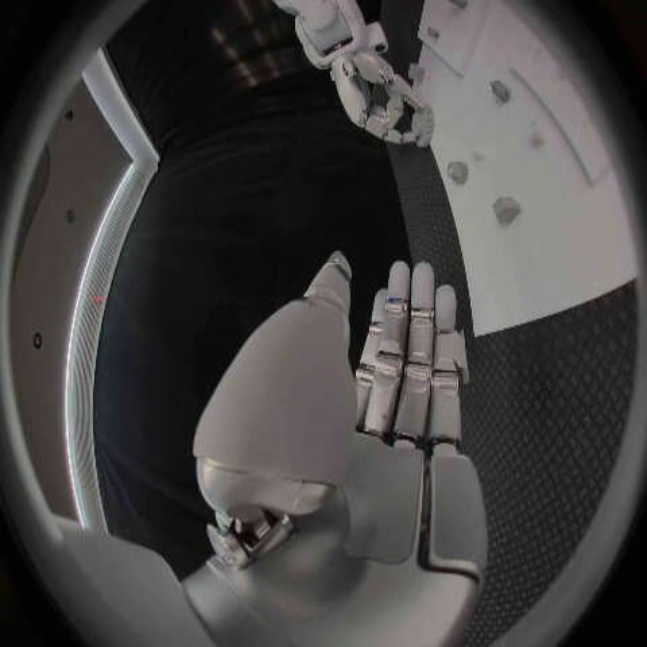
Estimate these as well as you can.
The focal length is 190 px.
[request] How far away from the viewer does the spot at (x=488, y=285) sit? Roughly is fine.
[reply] 14 cm
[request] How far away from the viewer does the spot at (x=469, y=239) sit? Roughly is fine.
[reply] 16 cm
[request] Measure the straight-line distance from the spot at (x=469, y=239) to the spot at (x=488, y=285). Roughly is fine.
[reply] 5 cm
